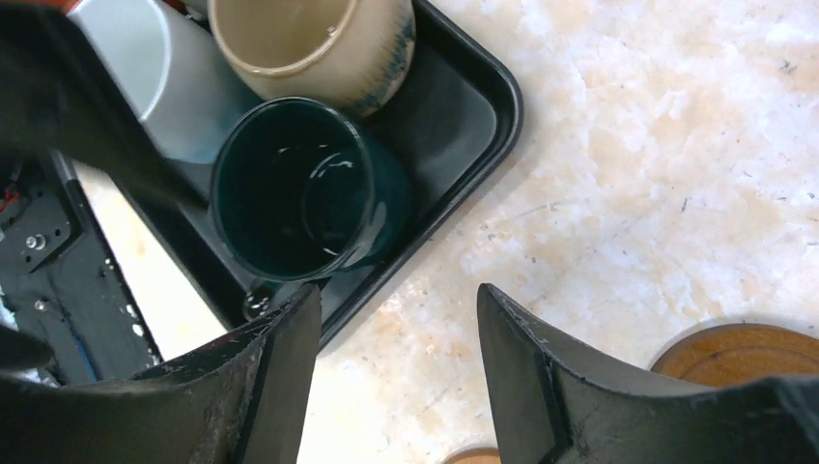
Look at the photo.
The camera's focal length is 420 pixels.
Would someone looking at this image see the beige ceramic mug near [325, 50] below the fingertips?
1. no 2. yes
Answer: 1.
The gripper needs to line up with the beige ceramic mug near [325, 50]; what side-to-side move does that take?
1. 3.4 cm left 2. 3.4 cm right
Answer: 1.
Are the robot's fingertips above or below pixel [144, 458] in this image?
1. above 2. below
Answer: 1.
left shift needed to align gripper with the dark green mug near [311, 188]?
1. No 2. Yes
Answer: 2.
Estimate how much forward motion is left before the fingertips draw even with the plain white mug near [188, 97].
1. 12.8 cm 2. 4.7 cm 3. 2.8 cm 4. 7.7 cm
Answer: 1.
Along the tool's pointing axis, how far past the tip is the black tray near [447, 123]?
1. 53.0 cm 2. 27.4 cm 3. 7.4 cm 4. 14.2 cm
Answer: 4.
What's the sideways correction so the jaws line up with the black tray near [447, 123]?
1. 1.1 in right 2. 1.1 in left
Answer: 1.
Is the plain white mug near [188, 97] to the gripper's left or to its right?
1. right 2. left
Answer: 2.
